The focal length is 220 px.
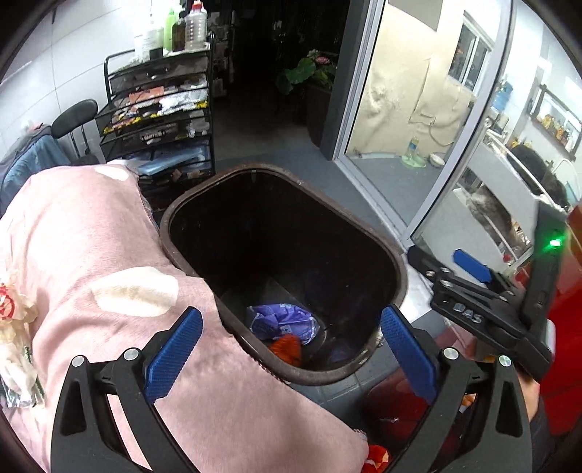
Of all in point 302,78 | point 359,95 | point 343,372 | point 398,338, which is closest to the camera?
point 398,338

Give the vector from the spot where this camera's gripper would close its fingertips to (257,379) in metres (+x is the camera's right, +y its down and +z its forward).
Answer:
(-0.027, 0.072, 0.021)

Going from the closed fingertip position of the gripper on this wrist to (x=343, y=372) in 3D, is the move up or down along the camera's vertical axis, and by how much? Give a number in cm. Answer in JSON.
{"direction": "down", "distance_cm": 7.8}

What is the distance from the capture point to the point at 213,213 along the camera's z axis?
0.34 meters

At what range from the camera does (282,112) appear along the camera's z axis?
7.293 feet

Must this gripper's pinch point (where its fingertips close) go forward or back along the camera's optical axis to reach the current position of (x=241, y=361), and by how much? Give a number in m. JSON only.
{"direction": "forward", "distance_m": 0.028}

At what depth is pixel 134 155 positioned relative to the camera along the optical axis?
582 mm

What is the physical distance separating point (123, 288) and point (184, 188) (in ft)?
1.90

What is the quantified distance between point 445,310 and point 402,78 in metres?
1.70

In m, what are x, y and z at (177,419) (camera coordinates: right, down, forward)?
(-0.066, 0.100, 0.086)

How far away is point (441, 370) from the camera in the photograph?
2.26 inches

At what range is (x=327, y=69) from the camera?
5.211 ft

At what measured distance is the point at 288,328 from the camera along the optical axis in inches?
17.66

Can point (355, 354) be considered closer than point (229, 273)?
Yes

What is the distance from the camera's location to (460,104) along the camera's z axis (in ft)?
4.55

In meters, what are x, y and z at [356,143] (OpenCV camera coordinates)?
(0.468, -0.735, 1.465)

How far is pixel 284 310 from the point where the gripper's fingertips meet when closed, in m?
0.36

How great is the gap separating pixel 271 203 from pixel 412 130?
180.7 cm

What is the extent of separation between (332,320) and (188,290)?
34.6 cm

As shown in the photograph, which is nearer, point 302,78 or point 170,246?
point 170,246

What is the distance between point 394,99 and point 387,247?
1559 millimetres

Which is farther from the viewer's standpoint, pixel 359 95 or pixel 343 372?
pixel 359 95

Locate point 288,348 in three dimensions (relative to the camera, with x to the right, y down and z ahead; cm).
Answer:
(-0.7, 21.1, 41.8)

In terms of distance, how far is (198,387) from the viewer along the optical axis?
0.11m

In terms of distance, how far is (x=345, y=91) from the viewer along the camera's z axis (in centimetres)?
114.6

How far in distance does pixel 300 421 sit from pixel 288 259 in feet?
1.12

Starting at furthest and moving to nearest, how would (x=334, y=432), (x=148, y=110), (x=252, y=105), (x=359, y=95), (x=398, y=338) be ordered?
(x=252, y=105) > (x=359, y=95) > (x=148, y=110) > (x=334, y=432) > (x=398, y=338)
